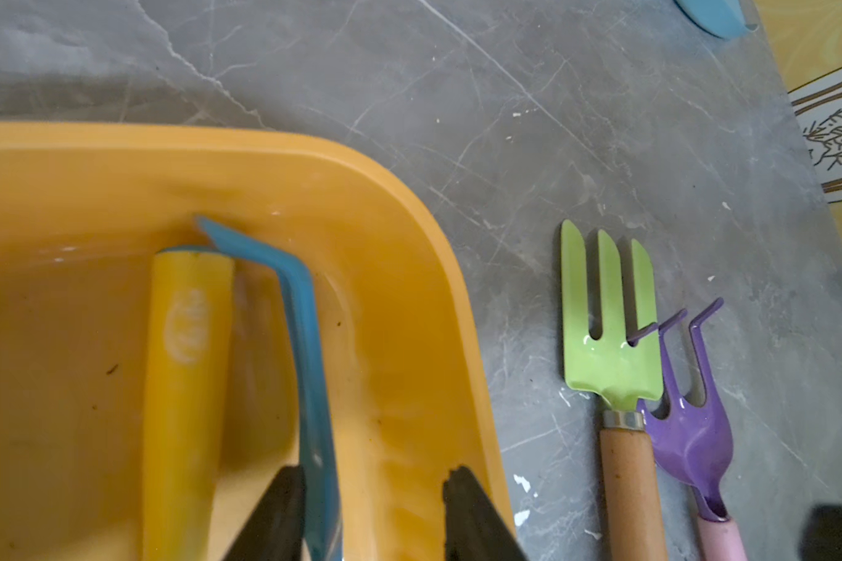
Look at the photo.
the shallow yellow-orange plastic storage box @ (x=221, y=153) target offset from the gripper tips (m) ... left 0.036, up 0.062 and forward 0.041
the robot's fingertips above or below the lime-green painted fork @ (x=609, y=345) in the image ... below
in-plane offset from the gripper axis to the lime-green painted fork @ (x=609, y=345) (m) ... right 0.135 and down 0.058
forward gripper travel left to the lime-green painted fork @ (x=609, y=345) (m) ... 0.121
